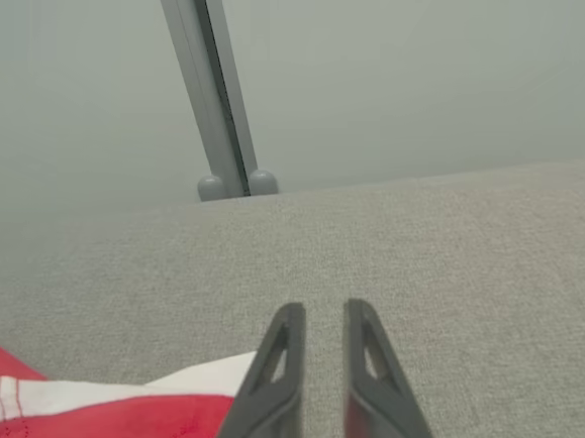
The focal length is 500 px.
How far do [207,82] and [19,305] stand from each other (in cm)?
43.4

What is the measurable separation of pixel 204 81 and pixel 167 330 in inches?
18.62

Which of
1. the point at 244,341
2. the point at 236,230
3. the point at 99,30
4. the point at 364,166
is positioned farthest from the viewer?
the point at 364,166

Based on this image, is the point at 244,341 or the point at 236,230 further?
the point at 236,230

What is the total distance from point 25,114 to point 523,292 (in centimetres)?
67.1

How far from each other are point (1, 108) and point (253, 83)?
0.334 m

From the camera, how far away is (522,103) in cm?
64.2

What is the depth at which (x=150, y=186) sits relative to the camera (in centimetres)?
74.0

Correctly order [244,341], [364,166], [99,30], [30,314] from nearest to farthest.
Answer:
[244,341] < [30,314] < [99,30] < [364,166]

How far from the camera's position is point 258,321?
0.805ft

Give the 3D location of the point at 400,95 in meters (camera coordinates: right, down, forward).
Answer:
(0.137, -0.155, 0.649)

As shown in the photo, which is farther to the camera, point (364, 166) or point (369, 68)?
point (364, 166)

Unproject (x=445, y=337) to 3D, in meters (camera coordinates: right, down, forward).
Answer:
(0.068, 0.054, 0.218)

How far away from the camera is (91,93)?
0.671 metres

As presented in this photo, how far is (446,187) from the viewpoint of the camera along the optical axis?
1.200ft

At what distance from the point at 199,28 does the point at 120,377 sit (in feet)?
1.675

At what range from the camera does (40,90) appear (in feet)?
2.202

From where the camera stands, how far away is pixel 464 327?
22.2 cm

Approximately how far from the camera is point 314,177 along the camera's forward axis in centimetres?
71.9

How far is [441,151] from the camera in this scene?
2.251ft

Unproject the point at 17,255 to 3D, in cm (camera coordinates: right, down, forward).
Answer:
(-19.1, 2.6, 35.4)

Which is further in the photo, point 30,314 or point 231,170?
point 231,170

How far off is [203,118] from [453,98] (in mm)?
325
